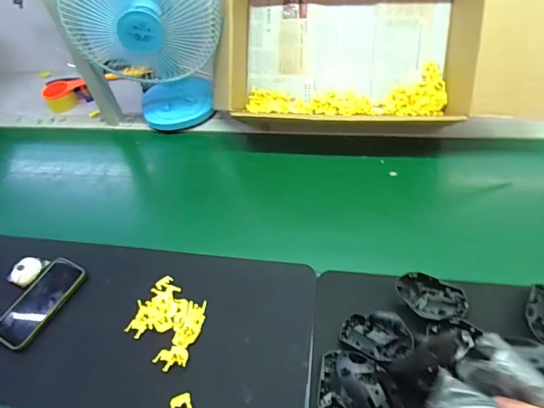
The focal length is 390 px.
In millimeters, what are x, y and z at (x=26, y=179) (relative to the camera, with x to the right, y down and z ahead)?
(-622, -64, 977)

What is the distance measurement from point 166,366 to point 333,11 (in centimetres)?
87.9

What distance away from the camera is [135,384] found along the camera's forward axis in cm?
65.5

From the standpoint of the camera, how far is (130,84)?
1.07 m

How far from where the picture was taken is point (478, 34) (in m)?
0.77

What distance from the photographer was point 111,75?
3.280 ft

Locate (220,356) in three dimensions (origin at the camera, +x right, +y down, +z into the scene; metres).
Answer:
(-0.086, 0.250, 0.656)

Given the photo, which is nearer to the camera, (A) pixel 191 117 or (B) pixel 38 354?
(B) pixel 38 354

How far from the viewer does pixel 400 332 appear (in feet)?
1.97

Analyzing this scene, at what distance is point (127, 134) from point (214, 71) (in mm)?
311

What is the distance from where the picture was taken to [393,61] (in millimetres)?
966

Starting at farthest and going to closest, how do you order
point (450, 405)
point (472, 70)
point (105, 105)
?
point (105, 105) > point (472, 70) > point (450, 405)

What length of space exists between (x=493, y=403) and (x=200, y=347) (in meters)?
0.43

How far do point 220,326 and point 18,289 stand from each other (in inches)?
15.81

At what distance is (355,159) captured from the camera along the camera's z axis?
93.3 cm

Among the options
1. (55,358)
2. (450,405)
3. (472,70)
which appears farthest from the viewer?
(472,70)

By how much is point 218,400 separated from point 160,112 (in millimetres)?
724

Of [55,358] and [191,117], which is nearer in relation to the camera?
[55,358]

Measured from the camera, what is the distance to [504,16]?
0.74 meters

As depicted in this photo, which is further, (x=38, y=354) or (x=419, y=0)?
(x=419, y=0)

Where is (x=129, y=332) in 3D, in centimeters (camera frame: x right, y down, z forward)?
(-24.5, 21.9, 68.0)

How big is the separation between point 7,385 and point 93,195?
1.612 ft

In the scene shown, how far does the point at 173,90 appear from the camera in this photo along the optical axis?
1020mm
